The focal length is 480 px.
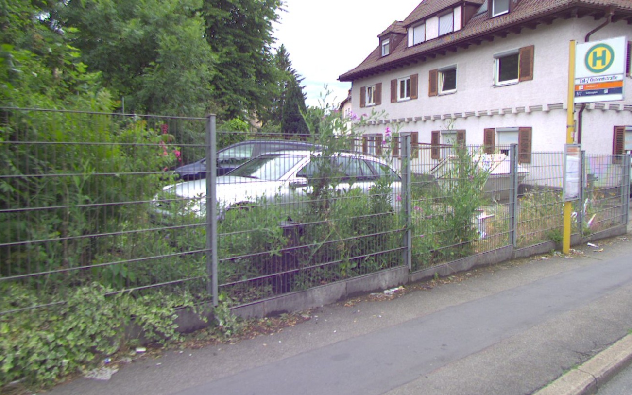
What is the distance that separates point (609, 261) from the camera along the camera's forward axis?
7.36 m

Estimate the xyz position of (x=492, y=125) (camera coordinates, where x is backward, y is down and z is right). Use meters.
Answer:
(-20.15, -2.91, 7.33)

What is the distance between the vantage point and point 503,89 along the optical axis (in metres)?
19.2

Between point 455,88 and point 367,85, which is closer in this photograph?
point 455,88

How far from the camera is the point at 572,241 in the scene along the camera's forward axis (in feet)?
27.4

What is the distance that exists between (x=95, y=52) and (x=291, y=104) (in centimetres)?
2727

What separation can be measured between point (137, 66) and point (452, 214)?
9881mm

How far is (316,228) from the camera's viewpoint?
16.8 ft

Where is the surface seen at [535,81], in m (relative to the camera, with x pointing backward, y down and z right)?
(-17.72, -4.10, 8.04)

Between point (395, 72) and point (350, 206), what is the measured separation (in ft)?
75.8

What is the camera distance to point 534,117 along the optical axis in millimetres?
18093

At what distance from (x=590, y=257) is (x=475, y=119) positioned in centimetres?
1447

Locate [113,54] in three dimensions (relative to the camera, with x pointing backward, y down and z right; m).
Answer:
(-11.74, -3.44, -5.06)

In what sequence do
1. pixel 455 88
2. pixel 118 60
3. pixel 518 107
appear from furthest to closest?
pixel 455 88 > pixel 518 107 > pixel 118 60

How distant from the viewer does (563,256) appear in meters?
7.52

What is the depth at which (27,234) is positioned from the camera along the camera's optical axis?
3728mm

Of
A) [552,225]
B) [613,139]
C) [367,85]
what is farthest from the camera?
[367,85]

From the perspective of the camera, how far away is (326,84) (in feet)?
15.1

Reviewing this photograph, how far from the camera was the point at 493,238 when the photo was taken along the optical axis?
7.35 metres

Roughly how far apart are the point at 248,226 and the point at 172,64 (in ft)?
32.9

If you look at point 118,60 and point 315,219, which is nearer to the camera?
point 315,219

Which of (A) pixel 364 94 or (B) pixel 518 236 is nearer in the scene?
(B) pixel 518 236

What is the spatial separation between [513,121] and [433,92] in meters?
5.33
